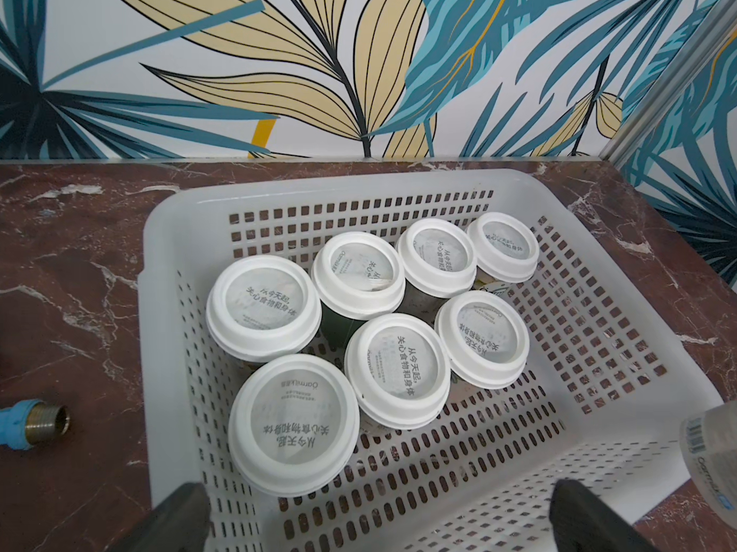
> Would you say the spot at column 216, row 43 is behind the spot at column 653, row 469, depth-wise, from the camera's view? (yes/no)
Yes
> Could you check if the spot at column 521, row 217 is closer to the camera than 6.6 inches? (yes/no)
No
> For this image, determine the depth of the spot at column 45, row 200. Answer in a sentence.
The distance from the camera to the spot at column 45, row 200 is 13.5 inches.
